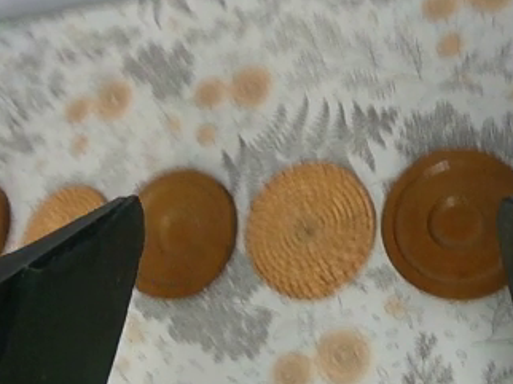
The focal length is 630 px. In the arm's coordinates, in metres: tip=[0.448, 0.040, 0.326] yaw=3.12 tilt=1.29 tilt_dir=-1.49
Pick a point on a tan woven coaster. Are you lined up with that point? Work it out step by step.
Tan woven coaster: pixel (311, 220)
Spot straight below the gripper: (481, 329)
Gap right in the picture ~ -0.120 m
Gap up in the picture ~ 0.083 m
Picture right, in the arm's axes = (cos(yaw), sin(yaw)) = (cos(3.12), sin(3.12)) = (-1.000, 0.022)
Picture up, in the arm's axes = (-sin(yaw), cos(yaw)) = (-0.022, -1.000)
Move = gap right * picture right + gap up * picture up = -0.120 * (-1.000, 0.022) + 0.083 * (-0.022, -1.000) = (0.118, -0.086) m
Target = tip + move = (0.448, 0.040) + (0.118, -0.086) = (0.566, -0.046) m
Length of the move = sqrt(0.118**2 + (-0.086)**2) = 0.146 m
Lined up (within 0.02 m)? 0.146 >= 0.02, so no
